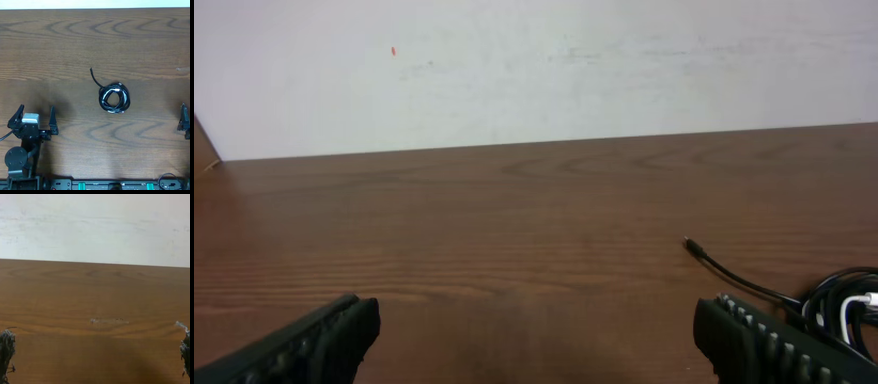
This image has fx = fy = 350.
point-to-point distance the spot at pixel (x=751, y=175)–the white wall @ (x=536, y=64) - 36.0 centimetres
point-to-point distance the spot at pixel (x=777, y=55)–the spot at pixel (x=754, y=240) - 37.5 centimetres
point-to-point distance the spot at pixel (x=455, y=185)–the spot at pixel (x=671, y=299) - 32.5 centimetres
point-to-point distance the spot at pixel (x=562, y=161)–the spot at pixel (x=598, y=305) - 28.5 centimetres
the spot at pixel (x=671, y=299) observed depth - 30.8 centimetres
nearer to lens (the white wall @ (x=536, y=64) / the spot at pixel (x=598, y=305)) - the spot at pixel (x=598, y=305)
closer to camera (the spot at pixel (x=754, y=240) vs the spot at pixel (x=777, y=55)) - the spot at pixel (x=754, y=240)
